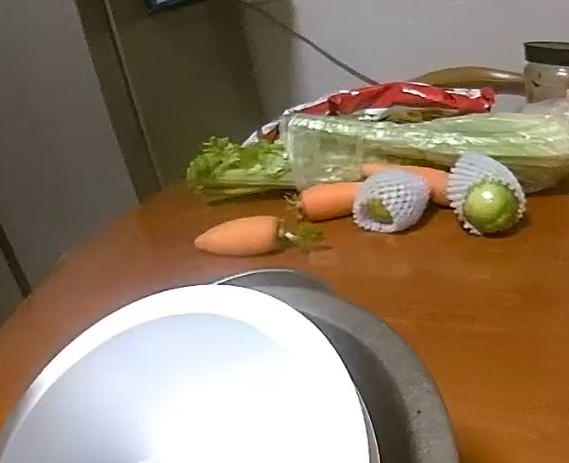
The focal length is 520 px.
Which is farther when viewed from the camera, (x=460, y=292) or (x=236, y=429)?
(x=460, y=292)

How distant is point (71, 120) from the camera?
969 millimetres

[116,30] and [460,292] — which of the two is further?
[116,30]

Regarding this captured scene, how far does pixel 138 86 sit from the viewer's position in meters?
1.02

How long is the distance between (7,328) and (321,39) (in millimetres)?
1211

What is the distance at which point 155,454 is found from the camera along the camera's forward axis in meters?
0.14

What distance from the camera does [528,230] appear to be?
410 millimetres

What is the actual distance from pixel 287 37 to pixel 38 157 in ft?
2.48

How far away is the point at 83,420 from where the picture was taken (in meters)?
0.13

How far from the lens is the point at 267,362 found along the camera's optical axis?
117mm

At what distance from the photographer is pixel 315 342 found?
10.3 centimetres

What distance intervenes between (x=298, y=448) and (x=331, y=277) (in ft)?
0.94

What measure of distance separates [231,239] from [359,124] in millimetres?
160

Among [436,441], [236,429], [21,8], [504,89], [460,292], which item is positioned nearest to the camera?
[436,441]

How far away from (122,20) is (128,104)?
0.581ft

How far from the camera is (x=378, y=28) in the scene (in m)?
1.36

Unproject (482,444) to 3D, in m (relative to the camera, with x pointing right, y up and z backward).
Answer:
(0.096, -0.099, -0.225)

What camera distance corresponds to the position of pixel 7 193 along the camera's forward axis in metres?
1.13

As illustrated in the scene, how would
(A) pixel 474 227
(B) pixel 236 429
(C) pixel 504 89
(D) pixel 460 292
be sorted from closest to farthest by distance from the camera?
(B) pixel 236 429 → (D) pixel 460 292 → (A) pixel 474 227 → (C) pixel 504 89

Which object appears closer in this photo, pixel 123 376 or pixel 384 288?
pixel 123 376

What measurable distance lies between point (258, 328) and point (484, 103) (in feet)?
1.66

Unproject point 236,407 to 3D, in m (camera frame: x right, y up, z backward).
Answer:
(-0.012, -0.044, -0.127)

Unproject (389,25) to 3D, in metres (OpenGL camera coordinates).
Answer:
(0.267, 0.581, -1.351)
